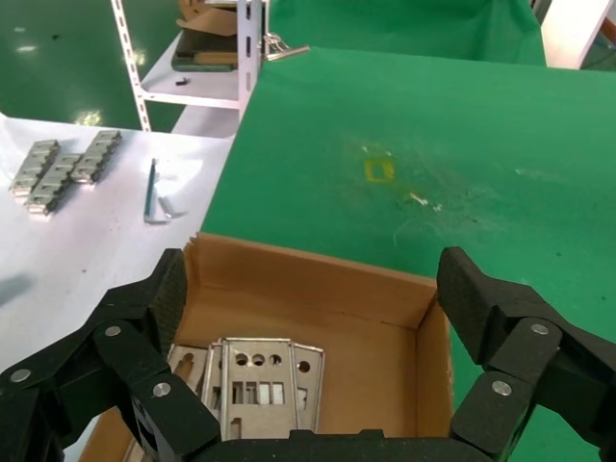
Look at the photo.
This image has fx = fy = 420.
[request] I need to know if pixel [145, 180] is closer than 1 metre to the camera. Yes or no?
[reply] yes
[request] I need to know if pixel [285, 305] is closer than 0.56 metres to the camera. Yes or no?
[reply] yes
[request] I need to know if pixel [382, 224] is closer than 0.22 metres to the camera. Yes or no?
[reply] no
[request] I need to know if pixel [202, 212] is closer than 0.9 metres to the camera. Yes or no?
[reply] yes
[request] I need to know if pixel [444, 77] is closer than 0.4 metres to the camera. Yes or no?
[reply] no
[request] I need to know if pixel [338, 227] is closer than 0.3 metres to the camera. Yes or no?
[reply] no
